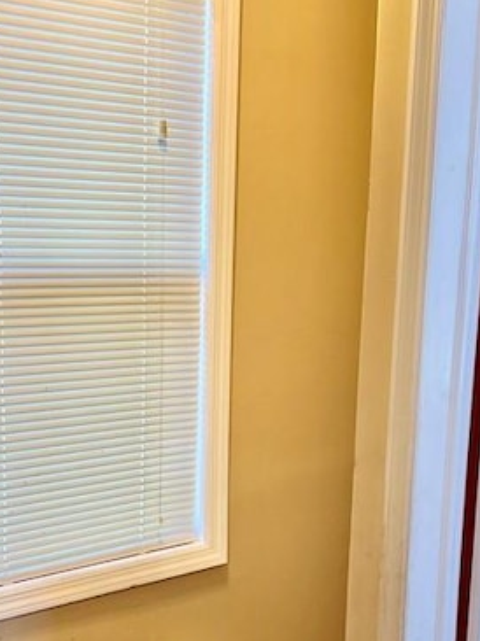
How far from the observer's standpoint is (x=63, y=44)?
2326 millimetres

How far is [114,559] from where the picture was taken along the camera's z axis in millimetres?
2497

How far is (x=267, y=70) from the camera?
2.69m

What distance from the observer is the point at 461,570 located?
206 centimetres

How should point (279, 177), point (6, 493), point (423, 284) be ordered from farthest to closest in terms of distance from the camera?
point (279, 177)
point (6, 493)
point (423, 284)

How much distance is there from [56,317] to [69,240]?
0.56ft

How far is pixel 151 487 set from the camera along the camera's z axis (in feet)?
8.40

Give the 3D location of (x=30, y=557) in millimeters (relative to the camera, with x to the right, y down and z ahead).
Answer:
(-479, 541, 2342)

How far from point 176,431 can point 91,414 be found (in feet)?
0.85

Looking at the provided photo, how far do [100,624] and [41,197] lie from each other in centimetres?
102

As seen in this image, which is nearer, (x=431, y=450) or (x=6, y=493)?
(x=431, y=450)

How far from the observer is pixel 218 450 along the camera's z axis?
267 cm

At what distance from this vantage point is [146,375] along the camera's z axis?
8.27ft

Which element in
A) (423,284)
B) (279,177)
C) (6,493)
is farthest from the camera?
(279,177)

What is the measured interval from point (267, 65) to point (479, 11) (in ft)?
2.84

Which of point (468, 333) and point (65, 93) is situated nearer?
point (468, 333)

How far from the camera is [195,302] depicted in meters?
2.60

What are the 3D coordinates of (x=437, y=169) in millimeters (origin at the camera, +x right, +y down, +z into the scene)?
(348, -263, 1885)

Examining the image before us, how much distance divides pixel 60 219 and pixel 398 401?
88 centimetres

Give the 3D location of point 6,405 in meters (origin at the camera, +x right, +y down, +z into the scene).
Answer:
(-0.51, 0.19, 2.27)

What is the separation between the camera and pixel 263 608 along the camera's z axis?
283cm

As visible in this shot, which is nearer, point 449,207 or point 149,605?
point 449,207

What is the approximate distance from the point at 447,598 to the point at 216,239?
1078 mm
